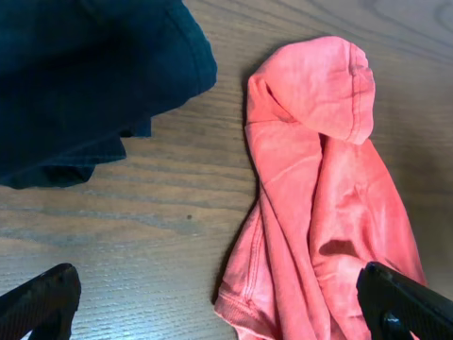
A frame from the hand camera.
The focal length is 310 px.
**For alignment with the black garment at (x=49, y=75), would you move the gripper left or right?**
Left.

**Side offset from my fingertips to the coral cloth at (x=326, y=226) in inches? Round it.**
4 inches right.

**Along the tool's pointing axis, how far past the tip is the coral cloth at (x=326, y=226) in inches? Round it.**
About 6 inches.

